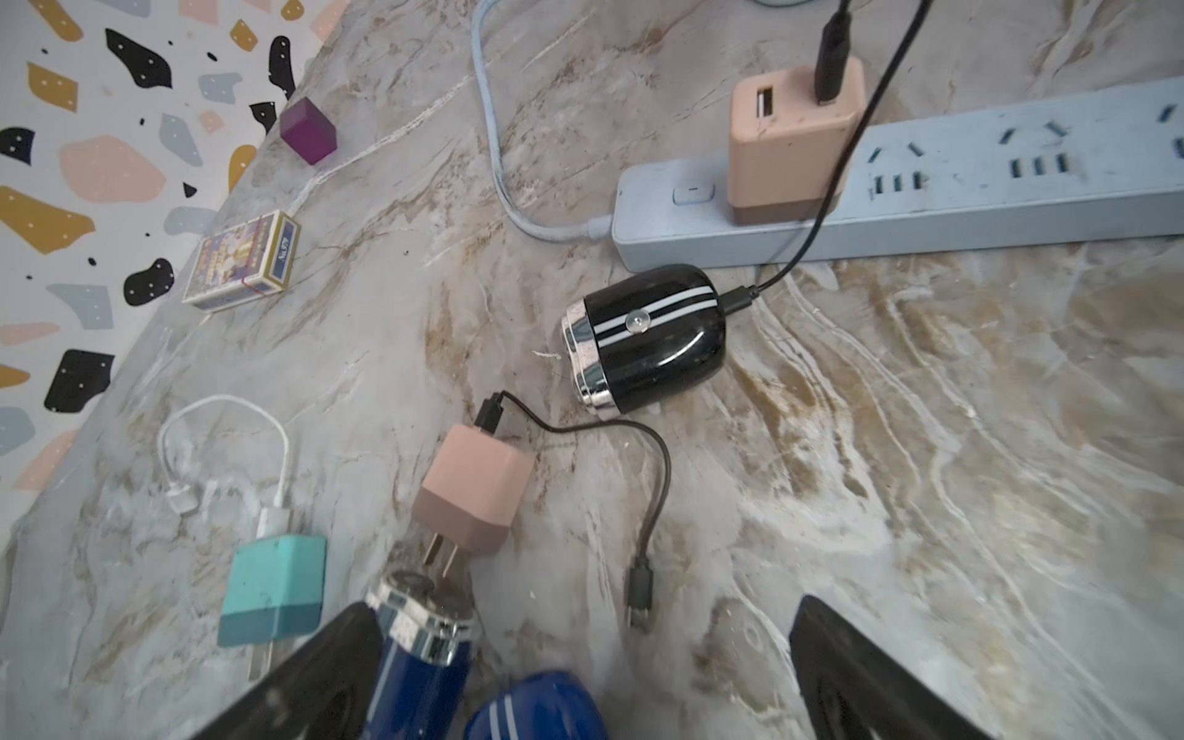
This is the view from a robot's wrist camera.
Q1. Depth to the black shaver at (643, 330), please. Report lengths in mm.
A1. It's roughly 171 mm from the lens.

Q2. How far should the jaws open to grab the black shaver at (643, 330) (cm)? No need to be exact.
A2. It's about 7 cm across.

